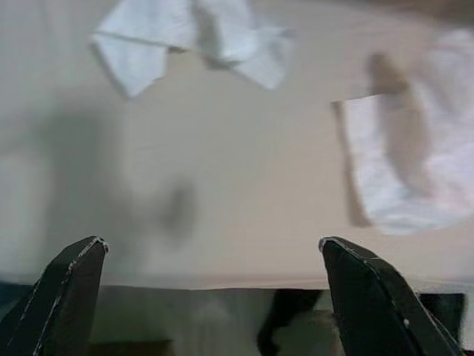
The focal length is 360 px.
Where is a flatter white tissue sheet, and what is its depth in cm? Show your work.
Pixel: (132, 39)
Endpoints: (96, 48), (290, 48)
Span in pixels = 290 - 96 = 194 px
True span ≈ 15.7 cm
Distance from the camera = focal length * true span / span in pixels = 360 * 15.7 / 194 = 29.1 cm
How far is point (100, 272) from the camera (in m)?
0.106
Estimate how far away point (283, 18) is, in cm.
25.3
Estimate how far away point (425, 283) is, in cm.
24.2
